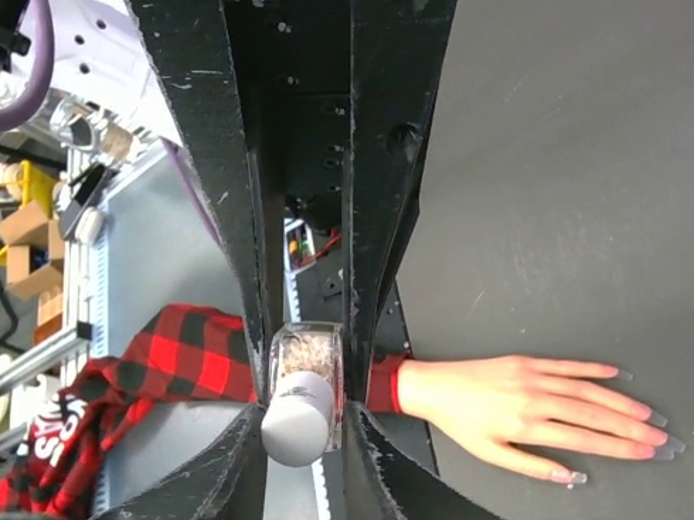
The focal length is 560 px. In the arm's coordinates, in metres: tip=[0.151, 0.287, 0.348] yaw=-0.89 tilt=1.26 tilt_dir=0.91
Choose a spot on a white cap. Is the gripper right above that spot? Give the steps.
White cap: pixel (300, 410)
Going straight down, the gripper lands at: (563, 481)
Gap right in the picture ≈ 0.014 m (as if seen from straight overhead; perspective puts the point's pixel left of the landing spot)
Gap up in the picture ≈ -0.004 m
Picture right, in the arm's axes = (cos(yaw), sin(yaw)) = (cos(-0.89), sin(-0.89)) = (0.629, -0.777)
Picture up, in the arm's axes = (-sin(yaw), cos(yaw)) = (0.777, 0.629)
Move = gap right × picture right + gap up × picture up = 0.014 × (0.629, -0.777) + (-0.004) × (0.777, 0.629) = (0.006, -0.013) m
Goal = tip + move = (0.151, 0.287) + (0.006, -0.013) = (0.157, 0.274) m
Length of the move = √(0.006² + (-0.013)²) = 0.014 m
Lined up (within 0.02 m)? 0.014 < 0.02, so yes
